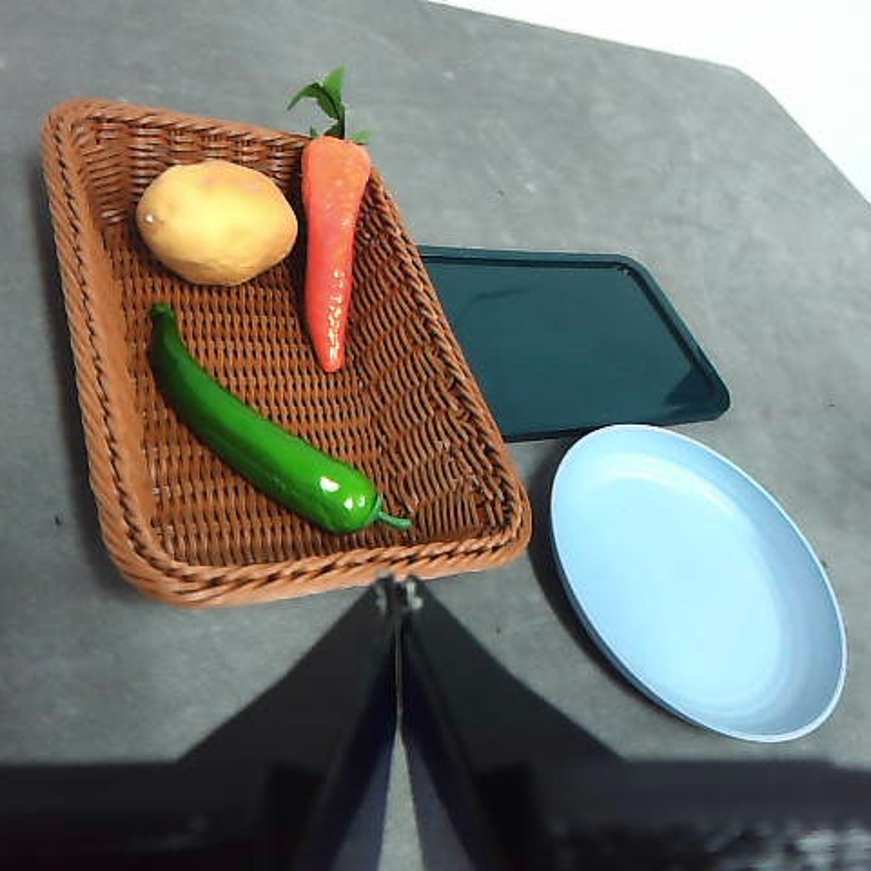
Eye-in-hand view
If the hand sits mid-frame, which side of it, left or right, has less room to spare because of the wicker basket at pixel (193,534)?
left

Which is safer from a crop that removes the bottom part of the photo, the green pepper at pixel (322,489) or the carrot at pixel (334,164)?
the carrot

Is there more horizontal room between the wicker basket at pixel (193,534) and the left edge of the photo than between it and the right edge?
no

